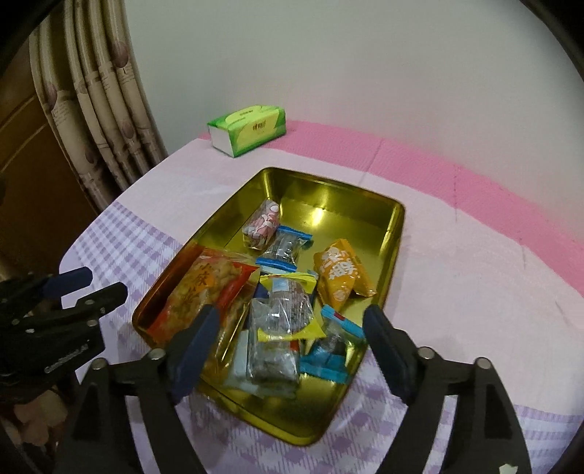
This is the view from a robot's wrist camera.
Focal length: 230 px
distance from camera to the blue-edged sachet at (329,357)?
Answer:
15.2 centimeters
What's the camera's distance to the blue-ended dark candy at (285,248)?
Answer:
22.2 centimeters
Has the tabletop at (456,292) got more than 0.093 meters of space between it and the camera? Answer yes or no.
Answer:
yes
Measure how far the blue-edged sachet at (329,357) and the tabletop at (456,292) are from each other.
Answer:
16.2 centimeters
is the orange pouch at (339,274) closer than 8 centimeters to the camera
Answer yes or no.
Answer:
no
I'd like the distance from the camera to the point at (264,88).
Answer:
44.7 centimeters
